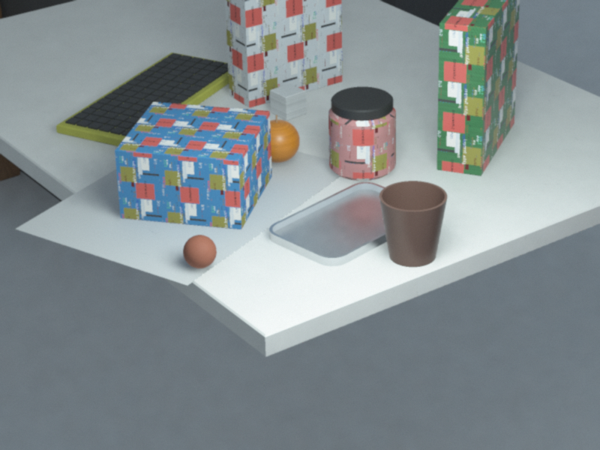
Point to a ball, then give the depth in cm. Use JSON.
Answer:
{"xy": [199, 251], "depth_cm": 187.3}

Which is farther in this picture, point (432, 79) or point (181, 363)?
point (181, 363)

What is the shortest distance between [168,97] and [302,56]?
0.204 m

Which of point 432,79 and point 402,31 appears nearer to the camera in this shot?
point 432,79

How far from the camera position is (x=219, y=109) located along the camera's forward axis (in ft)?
6.792

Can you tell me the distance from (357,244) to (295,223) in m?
0.093

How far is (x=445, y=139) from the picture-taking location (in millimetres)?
2091

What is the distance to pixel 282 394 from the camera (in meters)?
3.157

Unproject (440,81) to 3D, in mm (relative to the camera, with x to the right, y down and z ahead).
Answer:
(181, -185, 2056)

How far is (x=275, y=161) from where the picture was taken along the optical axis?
213.2 cm

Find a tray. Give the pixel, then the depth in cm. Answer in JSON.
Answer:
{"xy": [334, 226], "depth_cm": 197.6}

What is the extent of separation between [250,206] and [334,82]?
430 mm

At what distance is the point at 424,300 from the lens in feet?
11.360

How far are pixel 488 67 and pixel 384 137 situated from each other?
160 mm

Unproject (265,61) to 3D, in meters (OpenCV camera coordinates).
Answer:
(-0.049, -0.234, 2.293)

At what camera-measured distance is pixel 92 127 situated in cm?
222.3

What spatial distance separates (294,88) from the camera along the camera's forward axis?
2276 mm

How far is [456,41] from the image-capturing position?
2022 mm
